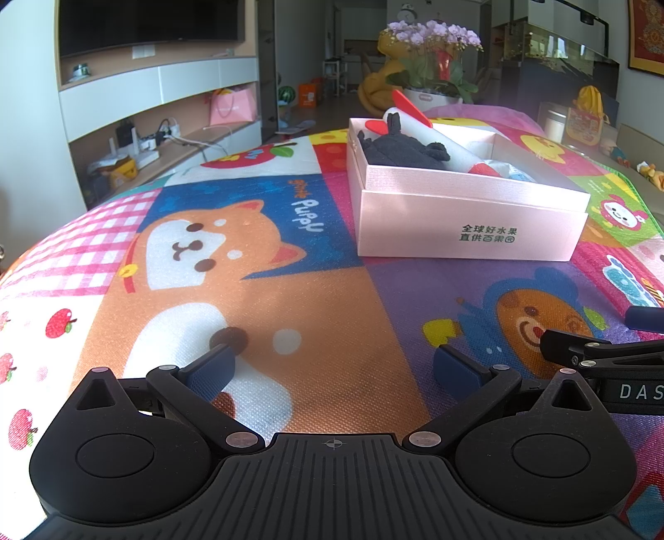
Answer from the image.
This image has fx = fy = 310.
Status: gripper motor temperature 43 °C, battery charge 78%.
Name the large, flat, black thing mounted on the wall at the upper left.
A television
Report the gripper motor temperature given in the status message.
43 °C
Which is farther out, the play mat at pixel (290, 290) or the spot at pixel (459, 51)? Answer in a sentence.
I'd go with the spot at pixel (459, 51).
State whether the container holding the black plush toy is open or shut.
Open
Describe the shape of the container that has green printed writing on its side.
It is a rectangular box.
